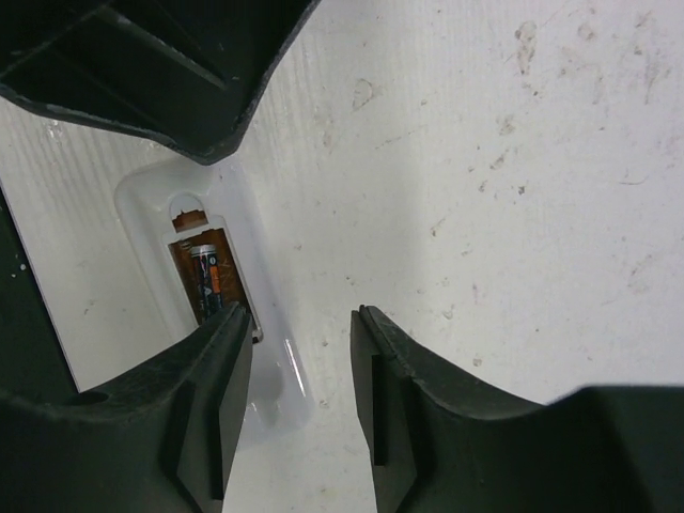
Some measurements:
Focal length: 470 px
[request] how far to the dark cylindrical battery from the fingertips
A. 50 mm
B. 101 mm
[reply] A
